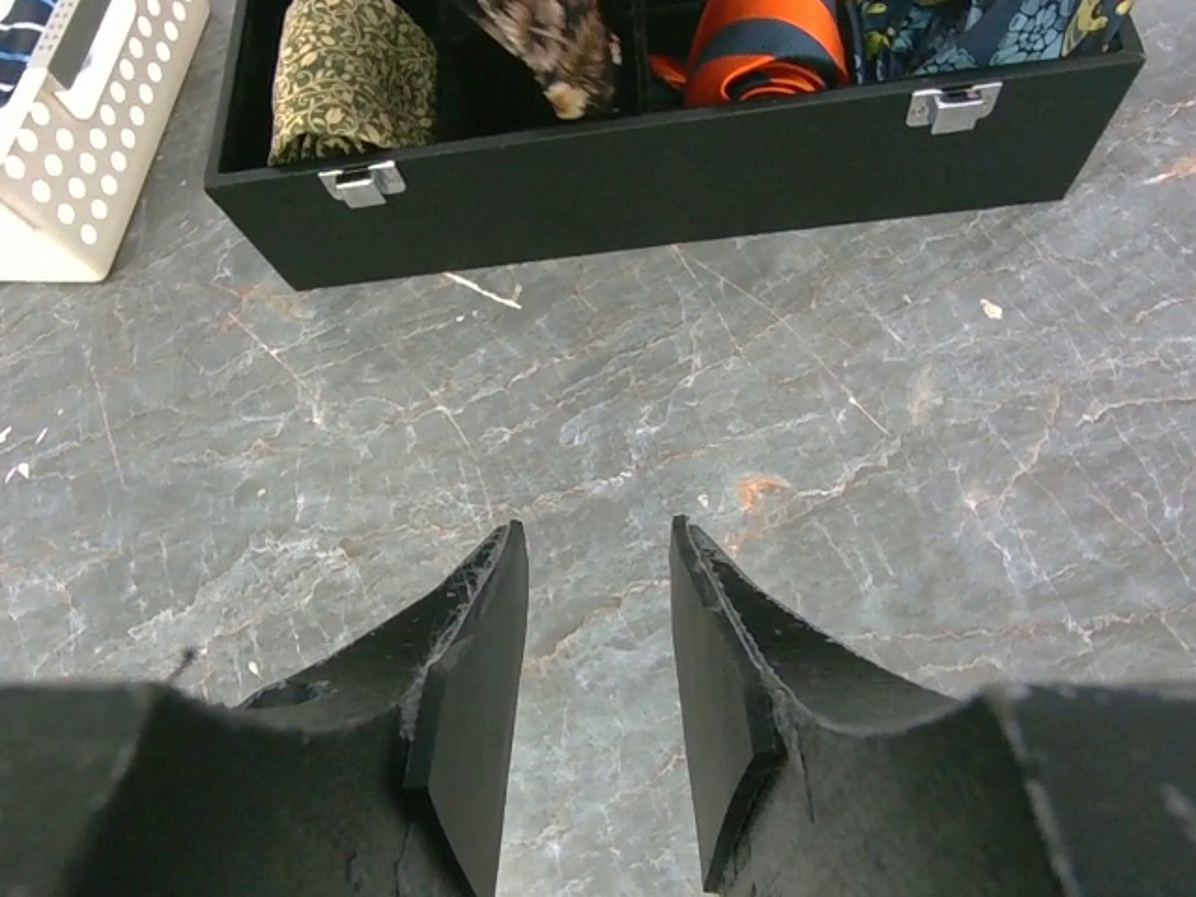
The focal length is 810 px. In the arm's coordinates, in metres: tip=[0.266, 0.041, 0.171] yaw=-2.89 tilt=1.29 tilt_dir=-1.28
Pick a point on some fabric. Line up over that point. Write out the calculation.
Fabric: at (359, 60)
Where the gripper would land: (666, 665)
Offset right in the picture ≈ -0.103 m
Offset up in the picture ≈ 0.212 m
Picture right, in the arm's axes = (cos(yaw), sin(yaw)) = (cos(-2.89), sin(-2.89)) = (-0.969, -0.249)
Picture up, in the arm's axes = (-sin(yaw), cos(yaw)) = (0.249, -0.969)
Move = offset right · picture right + offset up · picture up = -0.103 · (-0.969, -0.249) + 0.212 · (0.249, -0.969) = (0.153, -0.180) m
Target = tip + move = (0.266, 0.041) + (0.153, -0.180) = (0.419, -0.139) m
Distance to move = √(0.153² + (-0.180)²) = 0.236 m
Lined up before the move (within 0.02 m)? 0.236 ≥ 0.02, so no
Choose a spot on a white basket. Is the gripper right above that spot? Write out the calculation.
White basket: at (28, 223)
Where the gripper would land: (666, 665)
Offset right in the picture ≈ -0.269 m
Offset up in the picture ≈ 0.185 m
Picture right, in the arm's axes = (cos(yaw), sin(yaw)) = (cos(-2.89), sin(-2.89)) = (-0.969, -0.249)
Picture up, in the arm's axes = (-sin(yaw), cos(yaw)) = (0.249, -0.969)
Move = offset right · picture right + offset up · picture up = -0.269 · (-0.969, -0.249) + 0.185 · (0.249, -0.969) = (0.307, -0.112) m
Target = tip + move = (0.266, 0.041) + (0.307, -0.112) = (0.573, -0.071) m
Distance to move = √(0.307² + (-0.112)²) = 0.327 m
Lined up (within 0.02 m)? 0.327 ≥ 0.02, so no
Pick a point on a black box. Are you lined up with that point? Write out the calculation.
Black box: at (529, 187)
Where the gripper would land: (666, 665)
Offset right in the picture ≈ -0.045 m
Offset up in the picture ≈ 0.179 m
Picture right, in the arm's axes = (cos(yaw), sin(yaw)) = (cos(-2.89), sin(-2.89)) = (-0.969, -0.249)
Picture up, in the arm's axes = (-sin(yaw), cos(yaw)) = (0.249, -0.969)
Move = offset right · picture right + offset up · picture up = -0.045 · (-0.969, -0.249) + 0.179 · (0.249, -0.969) = (0.088, -0.162) m
Target = tip + move = (0.266, 0.041) + (0.088, -0.162) = (0.354, -0.121) m
Distance to move = √(0.088² + (-0.162)²) = 0.184 m
Lined up (within 0.02 m)? 0.184 ≥ 0.02, so no
